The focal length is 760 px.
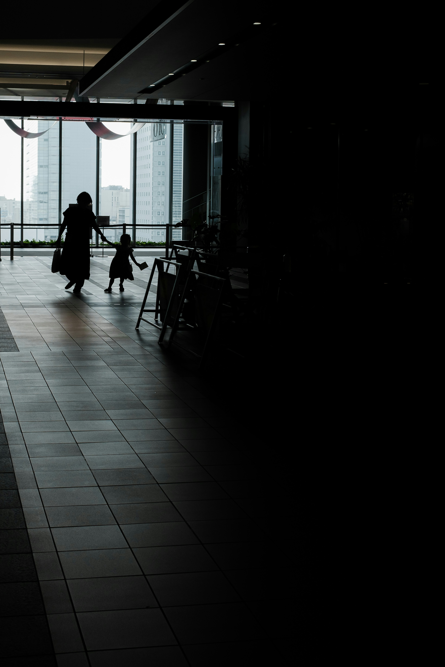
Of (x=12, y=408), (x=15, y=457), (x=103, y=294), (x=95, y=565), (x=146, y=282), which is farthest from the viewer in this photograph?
(x=146, y=282)

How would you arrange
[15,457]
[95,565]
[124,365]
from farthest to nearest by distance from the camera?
[124,365] → [15,457] → [95,565]

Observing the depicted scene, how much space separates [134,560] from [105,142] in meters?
23.2

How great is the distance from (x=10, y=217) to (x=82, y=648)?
23.1 metres

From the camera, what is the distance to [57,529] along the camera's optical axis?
10.7 feet

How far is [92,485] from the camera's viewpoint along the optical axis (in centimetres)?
380

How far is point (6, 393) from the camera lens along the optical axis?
5.66m

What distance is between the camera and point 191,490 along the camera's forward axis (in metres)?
3.78

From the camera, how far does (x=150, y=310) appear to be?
9.66 m

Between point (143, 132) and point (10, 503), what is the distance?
73.5 ft

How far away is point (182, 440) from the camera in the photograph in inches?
180

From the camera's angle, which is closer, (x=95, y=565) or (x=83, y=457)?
(x=95, y=565)

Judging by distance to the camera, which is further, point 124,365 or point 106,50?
point 106,50

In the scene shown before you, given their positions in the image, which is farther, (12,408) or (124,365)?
(124,365)

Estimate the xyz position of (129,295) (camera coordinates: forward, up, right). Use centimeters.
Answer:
(1234, 62, -151)

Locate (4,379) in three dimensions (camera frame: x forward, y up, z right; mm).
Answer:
(6125, -373, -1767)

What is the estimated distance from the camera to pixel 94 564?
9.63 ft

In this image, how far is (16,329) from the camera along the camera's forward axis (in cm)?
869

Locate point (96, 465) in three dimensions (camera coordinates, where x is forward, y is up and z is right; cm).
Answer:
(411, -72, -69)

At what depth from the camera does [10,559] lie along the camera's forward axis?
2.95m

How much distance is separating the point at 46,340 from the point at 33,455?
384cm

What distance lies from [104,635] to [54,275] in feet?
45.4

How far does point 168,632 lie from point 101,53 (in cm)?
1593
